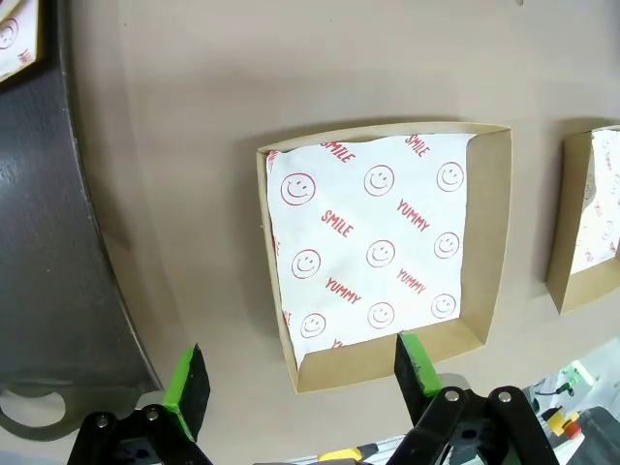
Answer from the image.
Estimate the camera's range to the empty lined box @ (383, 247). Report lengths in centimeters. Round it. 20 cm
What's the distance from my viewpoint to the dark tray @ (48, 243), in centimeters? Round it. 16 cm
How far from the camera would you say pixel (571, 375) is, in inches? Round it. 20 in
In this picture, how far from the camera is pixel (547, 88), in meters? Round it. 0.18 m
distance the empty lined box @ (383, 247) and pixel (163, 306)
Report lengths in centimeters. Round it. 13 cm
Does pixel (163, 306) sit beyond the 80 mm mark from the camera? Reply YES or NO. YES
